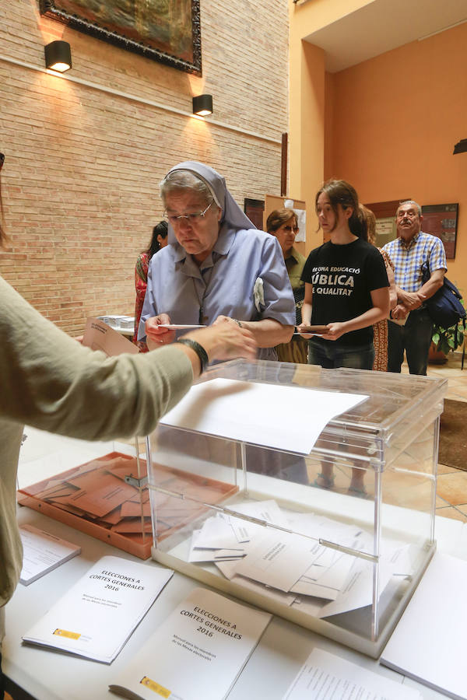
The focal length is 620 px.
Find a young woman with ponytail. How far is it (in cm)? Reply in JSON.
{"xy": [342, 299], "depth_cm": 271.6}
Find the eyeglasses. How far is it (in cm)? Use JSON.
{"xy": [187, 216], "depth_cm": 179.2}
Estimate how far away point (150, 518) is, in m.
1.289
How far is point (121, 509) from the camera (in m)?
1.340
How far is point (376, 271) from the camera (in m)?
2.639
